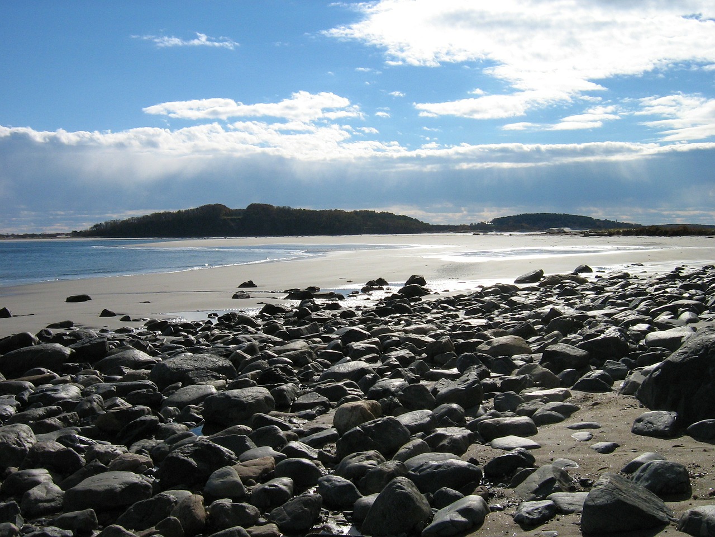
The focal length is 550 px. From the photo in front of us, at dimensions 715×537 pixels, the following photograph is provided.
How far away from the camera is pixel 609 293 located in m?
12.0

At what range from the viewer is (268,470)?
3629 mm

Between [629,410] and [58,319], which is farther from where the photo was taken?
[58,319]

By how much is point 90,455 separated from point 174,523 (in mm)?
1451

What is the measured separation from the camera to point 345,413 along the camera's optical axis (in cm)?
435

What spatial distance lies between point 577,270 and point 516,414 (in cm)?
1490

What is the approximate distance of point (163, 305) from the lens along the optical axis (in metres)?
13.7

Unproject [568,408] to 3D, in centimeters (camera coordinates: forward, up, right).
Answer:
(425, -108, 163)

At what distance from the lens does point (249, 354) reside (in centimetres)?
729

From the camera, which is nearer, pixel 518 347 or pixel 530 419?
pixel 530 419

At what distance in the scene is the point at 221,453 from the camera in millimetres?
3783

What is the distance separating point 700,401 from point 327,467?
2.49 m

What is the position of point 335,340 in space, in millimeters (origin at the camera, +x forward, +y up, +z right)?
(7715, -1013, -309)

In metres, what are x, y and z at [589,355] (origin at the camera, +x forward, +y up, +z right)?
(5.77, -0.91, 2.43)

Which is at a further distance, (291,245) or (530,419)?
(291,245)

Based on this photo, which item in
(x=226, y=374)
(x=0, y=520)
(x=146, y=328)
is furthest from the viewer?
(x=146, y=328)

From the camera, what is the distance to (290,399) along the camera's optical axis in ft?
17.5

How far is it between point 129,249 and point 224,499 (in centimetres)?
5760

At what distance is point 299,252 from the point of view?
39.1m

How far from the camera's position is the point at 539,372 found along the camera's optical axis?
5.14m

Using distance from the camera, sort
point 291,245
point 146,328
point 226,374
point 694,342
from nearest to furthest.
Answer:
1. point 694,342
2. point 226,374
3. point 146,328
4. point 291,245

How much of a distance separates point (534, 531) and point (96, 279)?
21.4 meters

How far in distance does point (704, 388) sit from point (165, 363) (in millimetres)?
5133
